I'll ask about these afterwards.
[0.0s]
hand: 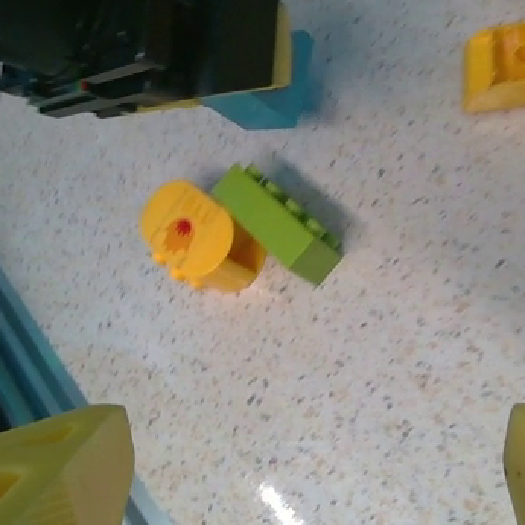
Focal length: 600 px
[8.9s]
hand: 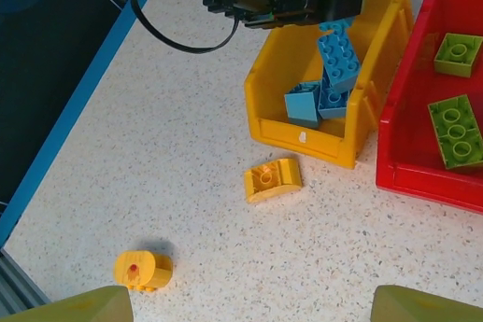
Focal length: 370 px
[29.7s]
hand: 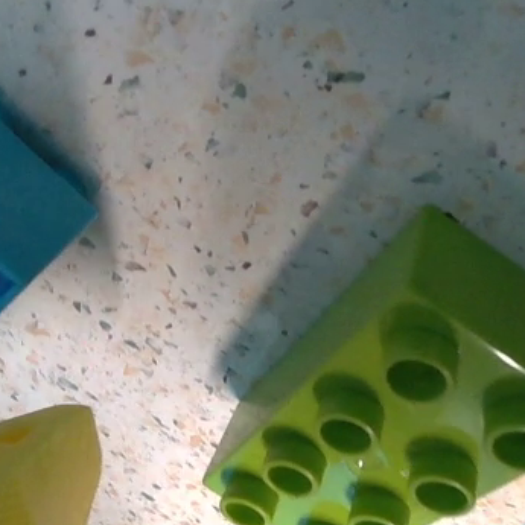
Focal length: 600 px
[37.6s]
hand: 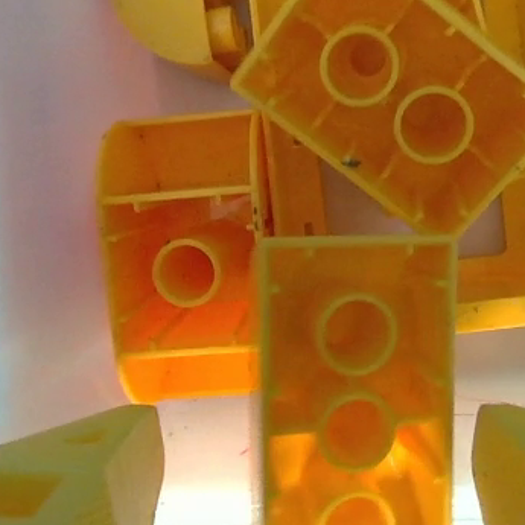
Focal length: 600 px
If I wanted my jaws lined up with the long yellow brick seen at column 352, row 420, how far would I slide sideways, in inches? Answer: 0.2 in to the right
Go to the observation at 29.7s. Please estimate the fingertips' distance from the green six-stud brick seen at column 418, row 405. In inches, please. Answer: approximately 0.8 in
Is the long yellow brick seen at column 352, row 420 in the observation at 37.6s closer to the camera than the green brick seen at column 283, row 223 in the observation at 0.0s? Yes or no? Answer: yes
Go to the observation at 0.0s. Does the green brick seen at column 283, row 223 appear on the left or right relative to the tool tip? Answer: left
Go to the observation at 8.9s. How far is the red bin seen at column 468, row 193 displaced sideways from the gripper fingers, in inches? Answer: 6.5 in to the right
